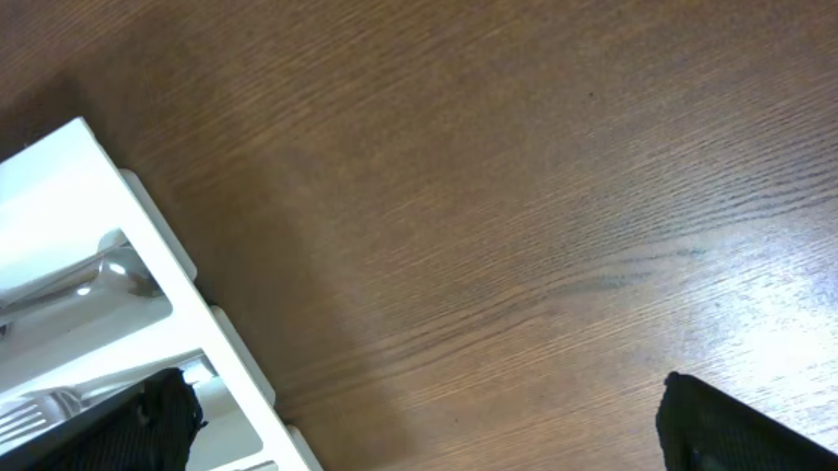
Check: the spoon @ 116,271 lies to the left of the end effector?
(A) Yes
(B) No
A
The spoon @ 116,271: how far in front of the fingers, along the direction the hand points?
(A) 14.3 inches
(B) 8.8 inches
B
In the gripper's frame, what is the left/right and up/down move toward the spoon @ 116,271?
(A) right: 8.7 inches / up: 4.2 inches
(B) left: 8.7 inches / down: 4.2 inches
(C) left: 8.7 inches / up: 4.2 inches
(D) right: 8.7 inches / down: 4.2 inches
B
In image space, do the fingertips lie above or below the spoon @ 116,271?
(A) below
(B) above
A
